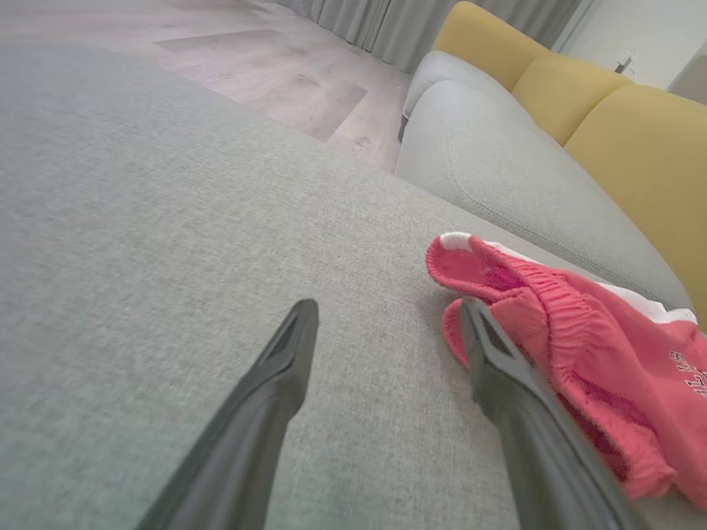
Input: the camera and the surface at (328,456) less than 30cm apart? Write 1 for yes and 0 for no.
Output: 1
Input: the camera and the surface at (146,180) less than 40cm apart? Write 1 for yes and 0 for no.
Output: 1
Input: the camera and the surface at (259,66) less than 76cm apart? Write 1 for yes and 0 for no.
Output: 0
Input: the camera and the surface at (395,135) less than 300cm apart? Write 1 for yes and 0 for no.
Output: 1
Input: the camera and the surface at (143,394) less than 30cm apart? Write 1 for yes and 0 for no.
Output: 1
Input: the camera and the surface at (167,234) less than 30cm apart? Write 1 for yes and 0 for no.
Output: 1
